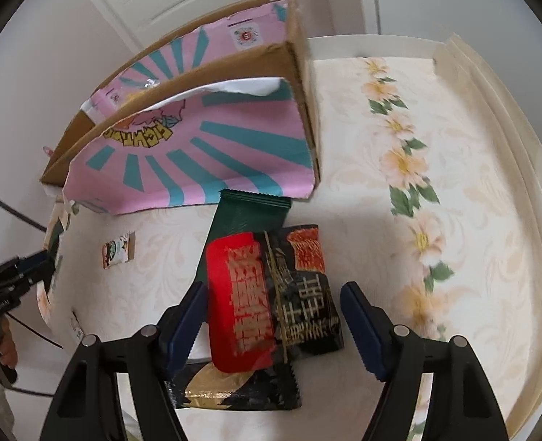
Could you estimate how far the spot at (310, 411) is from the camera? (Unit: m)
I'd estimate 0.092 m.
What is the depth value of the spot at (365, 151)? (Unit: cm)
15.2 cm.
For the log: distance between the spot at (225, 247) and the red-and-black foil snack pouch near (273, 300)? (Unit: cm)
Around 4.0 cm, point to point.
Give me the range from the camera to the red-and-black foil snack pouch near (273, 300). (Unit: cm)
Maybe 10.7 cm.
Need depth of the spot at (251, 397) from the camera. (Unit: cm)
Somewhere near 10.0 cm.
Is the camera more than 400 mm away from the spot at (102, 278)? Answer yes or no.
no
